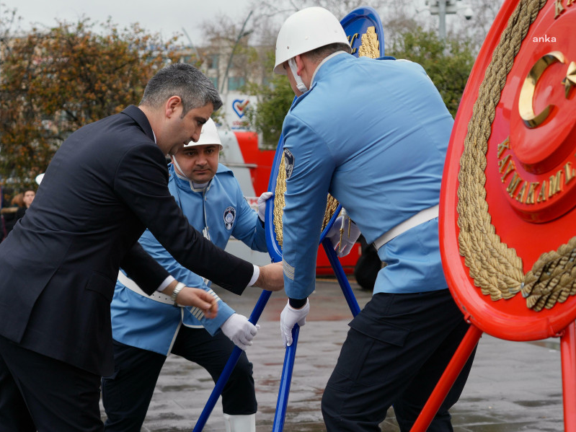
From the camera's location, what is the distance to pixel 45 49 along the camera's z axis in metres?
15.2

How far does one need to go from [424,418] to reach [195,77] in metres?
1.40

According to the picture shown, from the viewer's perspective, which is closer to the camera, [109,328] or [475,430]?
[109,328]

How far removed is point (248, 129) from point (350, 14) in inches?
607

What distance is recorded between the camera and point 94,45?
1490 cm

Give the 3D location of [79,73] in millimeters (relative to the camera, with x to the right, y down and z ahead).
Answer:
(-3893, -2654, 14813)

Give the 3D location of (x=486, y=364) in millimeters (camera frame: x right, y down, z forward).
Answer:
(1742, 1305, 7010)

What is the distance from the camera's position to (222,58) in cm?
3887

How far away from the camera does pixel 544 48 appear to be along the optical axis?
192 cm

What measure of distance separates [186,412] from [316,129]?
10.5 feet

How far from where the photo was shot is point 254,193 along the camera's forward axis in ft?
47.1

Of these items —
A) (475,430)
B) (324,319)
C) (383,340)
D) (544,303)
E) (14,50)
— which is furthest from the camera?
(14,50)

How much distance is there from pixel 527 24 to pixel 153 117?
1.32 meters

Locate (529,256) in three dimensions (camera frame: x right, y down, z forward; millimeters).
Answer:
(557, 93, 1842)

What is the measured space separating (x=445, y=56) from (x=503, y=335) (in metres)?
14.2

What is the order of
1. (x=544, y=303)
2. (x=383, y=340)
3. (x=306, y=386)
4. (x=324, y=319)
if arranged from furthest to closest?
(x=324, y=319) → (x=306, y=386) → (x=383, y=340) → (x=544, y=303)

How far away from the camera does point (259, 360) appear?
7204 mm

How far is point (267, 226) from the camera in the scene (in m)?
3.70

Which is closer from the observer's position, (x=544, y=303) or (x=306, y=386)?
(x=544, y=303)

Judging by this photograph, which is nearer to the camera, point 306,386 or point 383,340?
point 383,340

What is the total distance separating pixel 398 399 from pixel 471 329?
0.94 meters

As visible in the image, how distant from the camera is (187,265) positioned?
2.73m

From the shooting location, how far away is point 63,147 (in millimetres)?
2673
